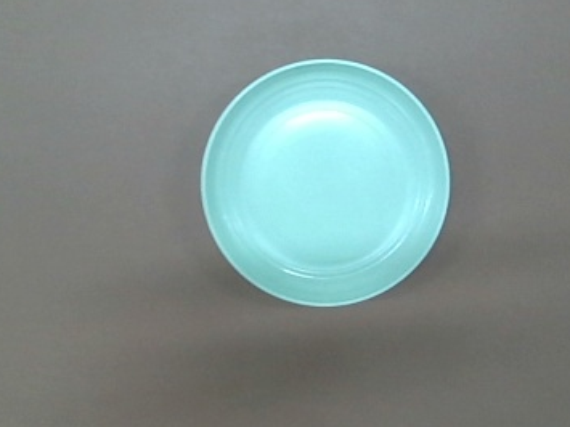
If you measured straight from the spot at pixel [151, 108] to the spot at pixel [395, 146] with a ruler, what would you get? 20.3 centimetres
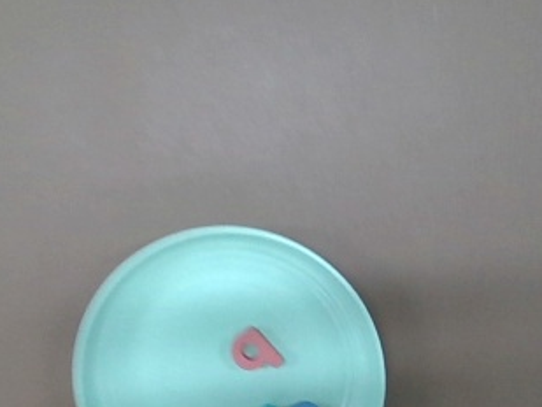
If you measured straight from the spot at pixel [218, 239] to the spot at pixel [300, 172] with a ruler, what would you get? 7.0 centimetres
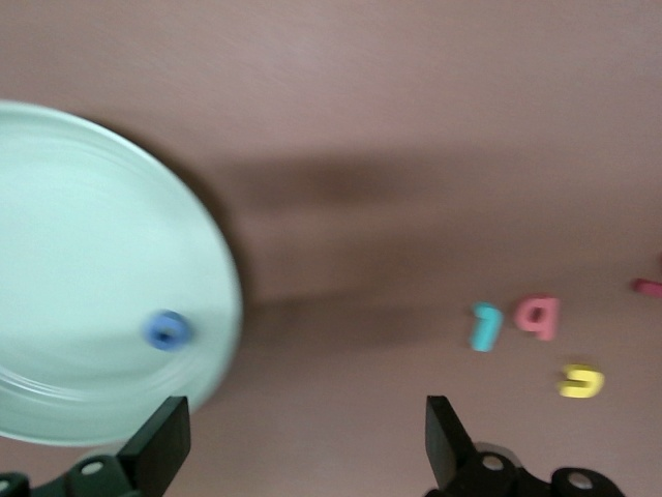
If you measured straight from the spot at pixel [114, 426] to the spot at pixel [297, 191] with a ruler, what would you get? 18.3 centimetres
